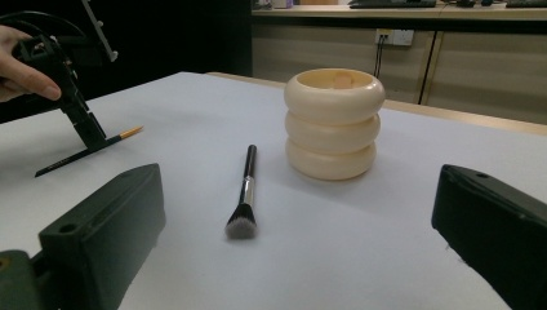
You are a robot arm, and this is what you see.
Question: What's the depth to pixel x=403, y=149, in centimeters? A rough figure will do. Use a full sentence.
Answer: The distance from the camera to pixel x=403, y=149 is 35 cm.

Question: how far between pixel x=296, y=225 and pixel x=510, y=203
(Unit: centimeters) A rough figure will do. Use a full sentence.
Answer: The direct distance between pixel x=296, y=225 and pixel x=510, y=203 works out to 19 cm.

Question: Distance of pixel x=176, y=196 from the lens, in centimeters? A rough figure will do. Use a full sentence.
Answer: In camera coordinates, pixel x=176, y=196 has a depth of 29 cm.

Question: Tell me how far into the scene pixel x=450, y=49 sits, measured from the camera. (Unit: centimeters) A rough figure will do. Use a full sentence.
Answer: Looking through the camera, pixel x=450, y=49 is about 130 cm away.

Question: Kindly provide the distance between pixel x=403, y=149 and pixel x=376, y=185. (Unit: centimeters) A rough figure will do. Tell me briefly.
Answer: Straight-line distance, pixel x=403, y=149 to pixel x=376, y=185: 9 cm.

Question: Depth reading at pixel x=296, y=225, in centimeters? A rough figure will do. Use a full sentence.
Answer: The z-distance from the camera to pixel x=296, y=225 is 25 cm.

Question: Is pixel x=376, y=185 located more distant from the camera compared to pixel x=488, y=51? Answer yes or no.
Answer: No.

